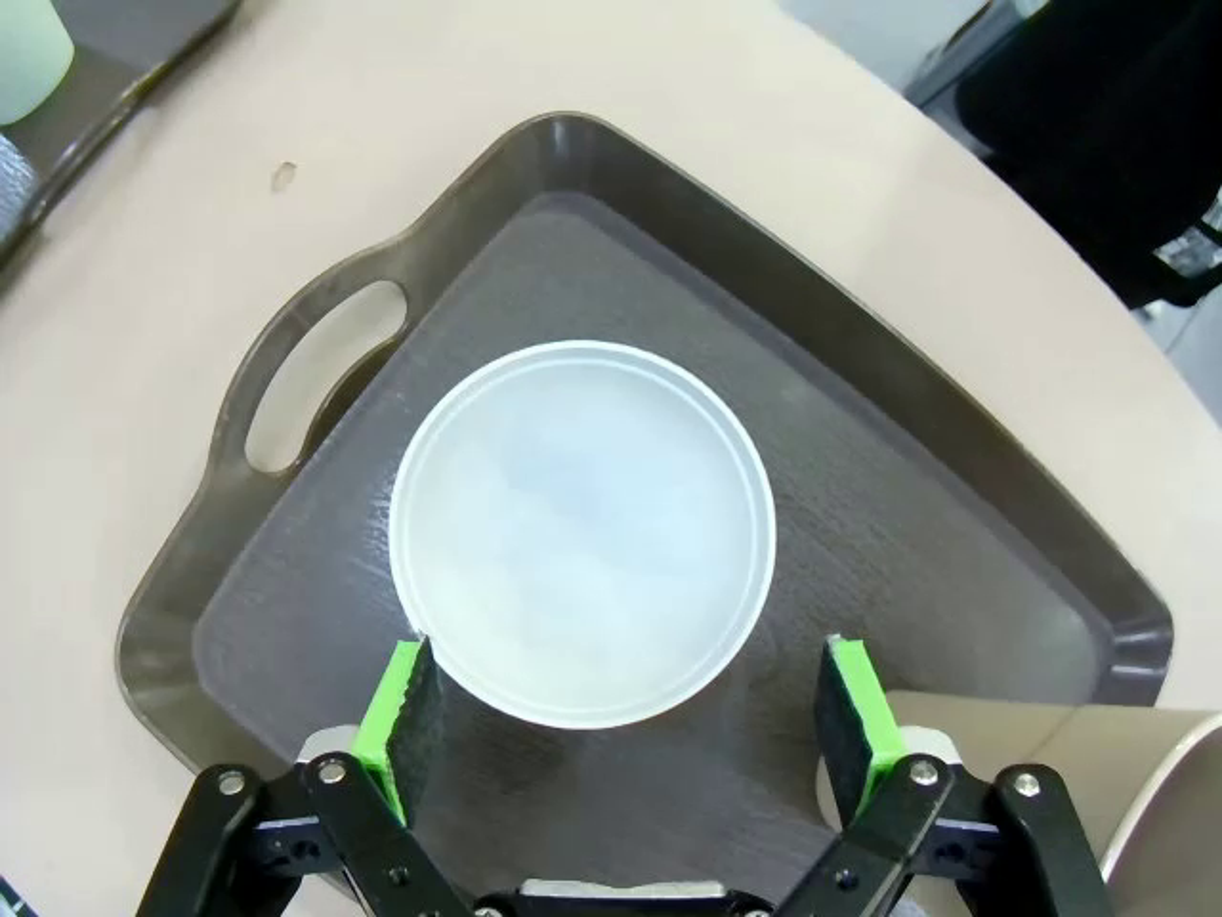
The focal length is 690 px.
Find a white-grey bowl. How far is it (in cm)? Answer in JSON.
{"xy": [583, 554], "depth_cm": 22.9}
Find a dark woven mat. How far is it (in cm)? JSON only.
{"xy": [898, 554], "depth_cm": 26.2}
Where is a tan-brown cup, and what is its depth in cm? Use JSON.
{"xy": [1127, 803], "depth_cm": 9.7}
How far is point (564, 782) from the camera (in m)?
0.233
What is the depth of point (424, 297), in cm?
25.0
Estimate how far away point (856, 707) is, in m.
0.111
